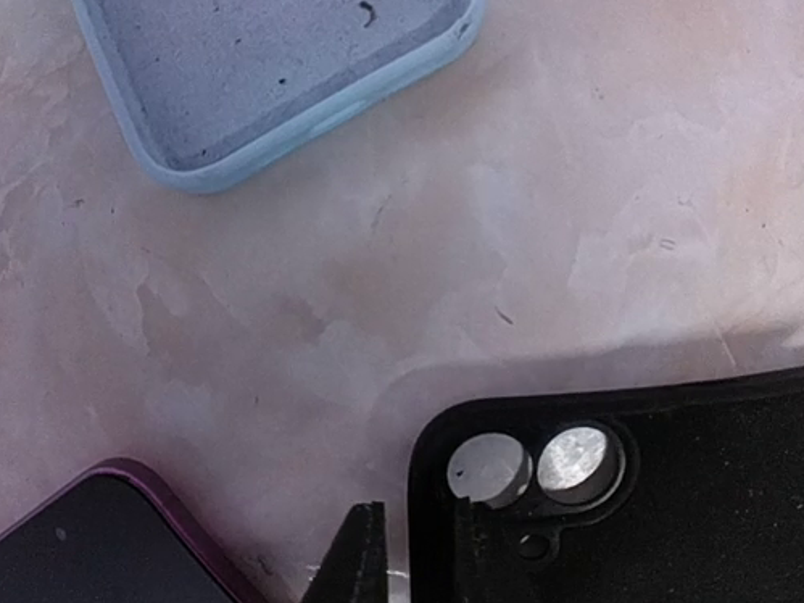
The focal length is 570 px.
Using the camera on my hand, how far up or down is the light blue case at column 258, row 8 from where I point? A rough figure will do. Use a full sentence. To line the gripper up with the light blue case at column 258, row 8 in its own frame, it must move 8 centimetres up.
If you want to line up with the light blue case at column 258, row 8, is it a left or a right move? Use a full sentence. Relative to the end effector, the light blue case at column 258, row 8 falls on the left.
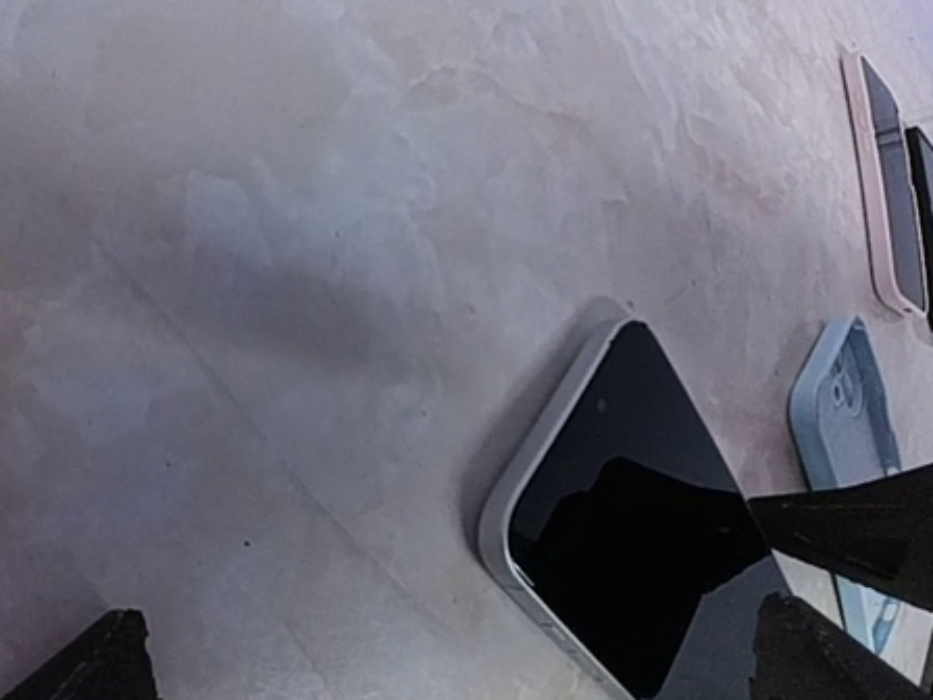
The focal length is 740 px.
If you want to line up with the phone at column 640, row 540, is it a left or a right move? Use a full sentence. Relative to the end effector, the phone at column 640, row 540 falls on the right.
